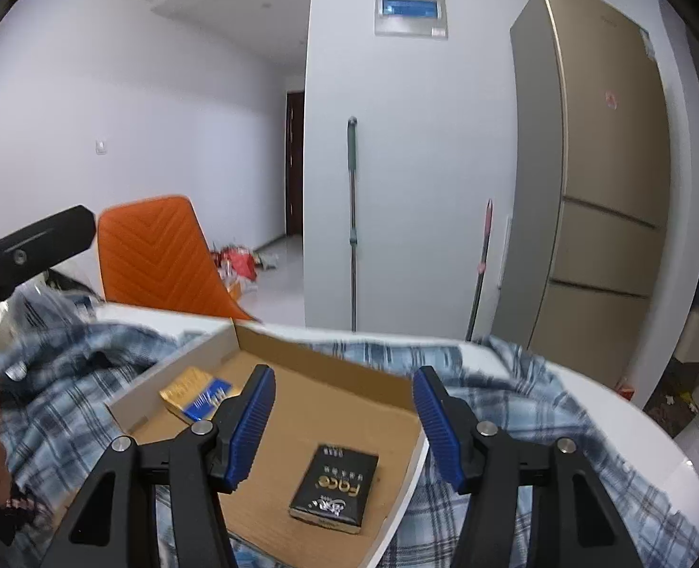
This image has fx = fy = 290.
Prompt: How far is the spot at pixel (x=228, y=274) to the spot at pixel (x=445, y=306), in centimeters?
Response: Approximately 173.5 cm.

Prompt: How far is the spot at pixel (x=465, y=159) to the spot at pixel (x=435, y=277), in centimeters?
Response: Approximately 55.9 cm.

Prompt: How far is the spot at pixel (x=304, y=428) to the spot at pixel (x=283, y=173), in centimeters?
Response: Approximately 418.5 cm.

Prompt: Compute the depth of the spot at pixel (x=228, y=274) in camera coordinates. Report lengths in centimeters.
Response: That's 226.6 cm.

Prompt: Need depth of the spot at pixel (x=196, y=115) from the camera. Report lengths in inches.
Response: Its depth is about 77.6 in.

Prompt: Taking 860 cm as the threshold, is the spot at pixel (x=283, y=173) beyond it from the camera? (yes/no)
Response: No

